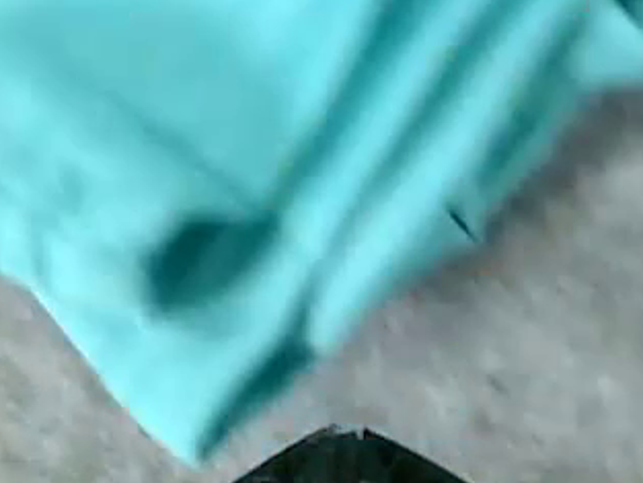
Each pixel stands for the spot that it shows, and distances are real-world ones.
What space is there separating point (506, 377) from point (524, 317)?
1.2 cm

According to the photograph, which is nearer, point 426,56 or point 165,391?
point 426,56

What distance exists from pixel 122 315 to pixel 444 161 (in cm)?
6.0

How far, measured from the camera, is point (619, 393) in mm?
151

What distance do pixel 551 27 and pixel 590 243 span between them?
35 mm

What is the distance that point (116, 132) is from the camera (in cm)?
14.9

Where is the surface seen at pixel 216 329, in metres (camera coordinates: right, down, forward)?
(-0.017, 0.015, 0.155)

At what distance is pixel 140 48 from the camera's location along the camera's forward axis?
0.146m

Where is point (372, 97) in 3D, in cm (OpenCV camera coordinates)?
(0.7, -2.0, 13.5)

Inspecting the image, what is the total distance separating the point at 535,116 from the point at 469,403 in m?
0.054

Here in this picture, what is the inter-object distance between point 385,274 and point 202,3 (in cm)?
4.7

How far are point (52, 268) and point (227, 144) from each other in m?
0.036

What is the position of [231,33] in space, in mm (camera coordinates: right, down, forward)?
(-13, -30, 141)

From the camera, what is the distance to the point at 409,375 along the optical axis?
158 millimetres

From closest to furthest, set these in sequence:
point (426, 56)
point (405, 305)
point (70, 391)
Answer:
point (426, 56) → point (405, 305) → point (70, 391)

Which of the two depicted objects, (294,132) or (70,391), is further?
(70,391)

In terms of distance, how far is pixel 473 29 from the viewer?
12.6 cm

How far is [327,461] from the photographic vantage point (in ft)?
0.396

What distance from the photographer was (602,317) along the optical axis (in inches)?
5.71

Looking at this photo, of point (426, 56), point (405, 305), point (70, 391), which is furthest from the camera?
point (70, 391)

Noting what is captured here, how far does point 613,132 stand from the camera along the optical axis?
0.433ft

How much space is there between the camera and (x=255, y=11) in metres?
0.139
